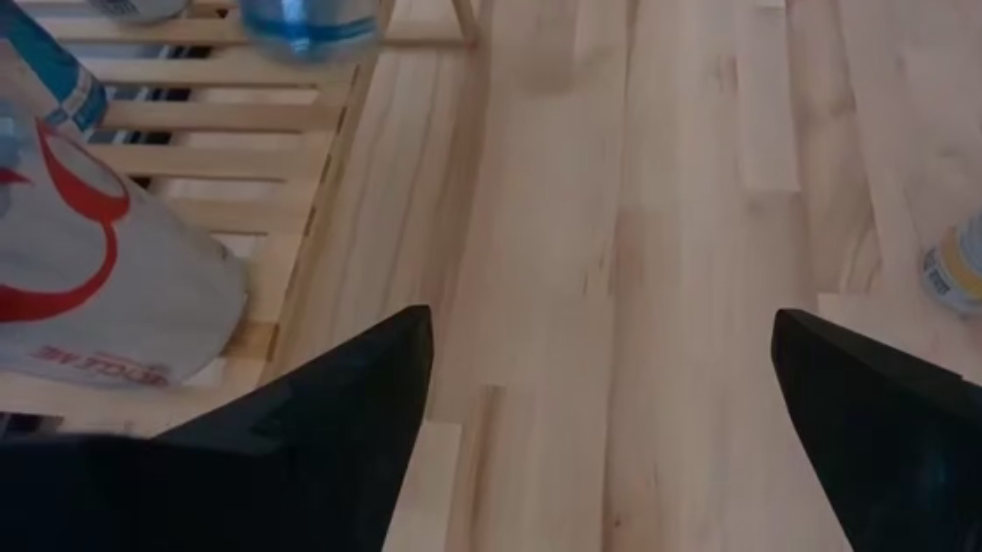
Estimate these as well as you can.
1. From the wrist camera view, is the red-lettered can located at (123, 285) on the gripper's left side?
Yes
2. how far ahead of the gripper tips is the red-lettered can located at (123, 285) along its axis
Something like 52 millimetres.
